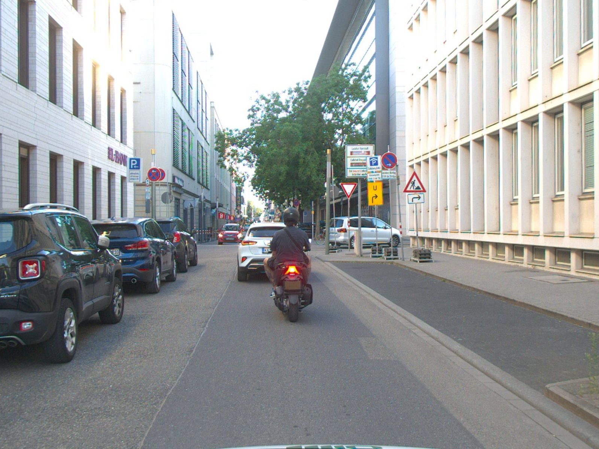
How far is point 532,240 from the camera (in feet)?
52.6

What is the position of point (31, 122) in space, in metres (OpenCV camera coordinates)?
(-7.70, -2.80, 17.39)

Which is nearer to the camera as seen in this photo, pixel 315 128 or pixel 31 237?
pixel 31 237

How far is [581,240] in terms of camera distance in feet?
44.7

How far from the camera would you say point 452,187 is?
911 inches

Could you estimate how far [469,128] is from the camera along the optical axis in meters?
21.8

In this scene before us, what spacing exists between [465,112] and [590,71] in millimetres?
8272

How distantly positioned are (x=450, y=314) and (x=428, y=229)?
17.0m

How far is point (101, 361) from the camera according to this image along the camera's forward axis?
683 centimetres

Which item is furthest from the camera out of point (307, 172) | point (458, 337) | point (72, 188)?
point (307, 172)

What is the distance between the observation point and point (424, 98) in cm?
2704

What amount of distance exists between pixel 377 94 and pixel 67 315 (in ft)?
151

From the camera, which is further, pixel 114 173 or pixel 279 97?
pixel 279 97

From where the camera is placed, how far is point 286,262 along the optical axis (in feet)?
31.5

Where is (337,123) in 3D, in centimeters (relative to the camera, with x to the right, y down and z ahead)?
(268, -676, 4227)

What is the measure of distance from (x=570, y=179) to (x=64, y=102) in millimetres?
15841

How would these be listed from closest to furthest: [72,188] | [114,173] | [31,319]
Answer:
[31,319]
[72,188]
[114,173]

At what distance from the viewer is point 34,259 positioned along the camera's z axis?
6.14m

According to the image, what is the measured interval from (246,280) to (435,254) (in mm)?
11156

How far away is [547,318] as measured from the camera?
9300 mm

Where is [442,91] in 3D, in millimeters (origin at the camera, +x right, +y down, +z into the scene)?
(5807, -5162, 24451)

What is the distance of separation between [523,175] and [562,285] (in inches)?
199

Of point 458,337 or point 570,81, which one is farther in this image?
point 570,81
